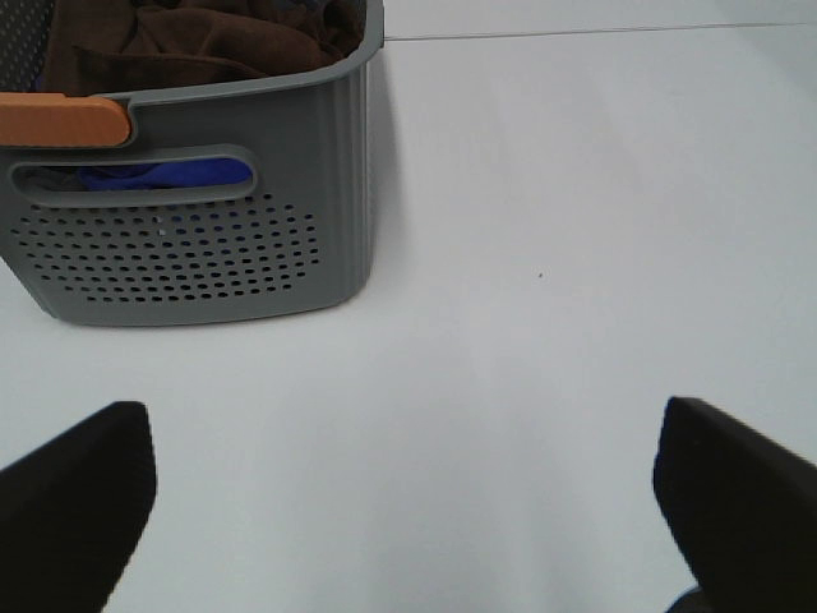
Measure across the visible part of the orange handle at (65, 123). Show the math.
Real span: about 2.4 cm
Opposite edges: (65, 147), (66, 96)
Span in the image = sqrt((66 - 65)^2 + (147 - 96)^2) = 51 px
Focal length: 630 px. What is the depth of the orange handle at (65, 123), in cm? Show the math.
Distance = focal length * real span / span in the image = 630 * 2.4 / 51 = 29.6 cm
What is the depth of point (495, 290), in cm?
46.4
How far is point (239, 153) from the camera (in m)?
0.32
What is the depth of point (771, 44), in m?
0.70
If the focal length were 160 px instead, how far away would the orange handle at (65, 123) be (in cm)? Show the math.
Distance = focal length * real span / span in the image = 160 * 2.4 / 51 = 7.5 cm
